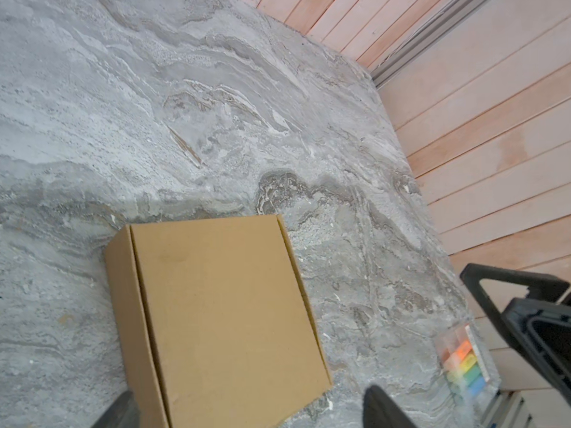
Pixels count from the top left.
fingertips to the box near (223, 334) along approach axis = 0.10 meters
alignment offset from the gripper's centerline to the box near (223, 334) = left: 0.02 meters, then down: 0.08 meters
